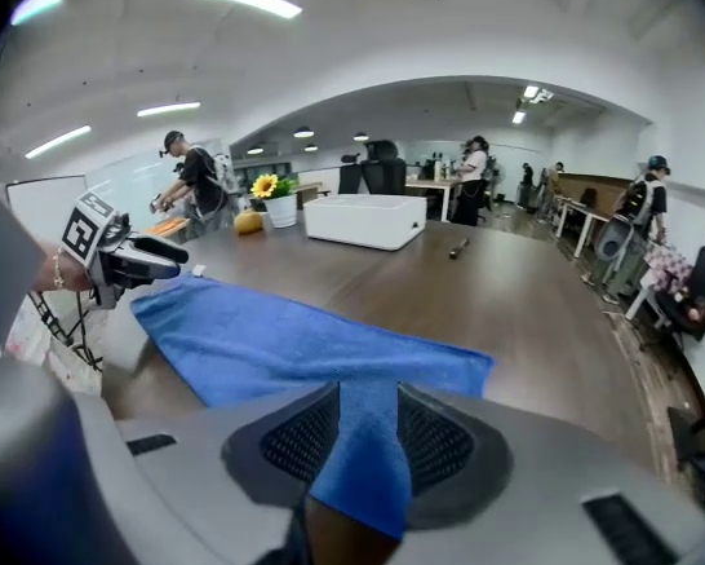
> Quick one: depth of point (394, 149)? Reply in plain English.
From the lens, point (394, 149) is about 53.0 in away.
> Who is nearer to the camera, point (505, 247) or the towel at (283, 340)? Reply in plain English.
Of the two, point (505, 247) and the towel at (283, 340), the one nearest the camera is the towel at (283, 340).
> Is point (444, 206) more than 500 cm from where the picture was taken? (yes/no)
No
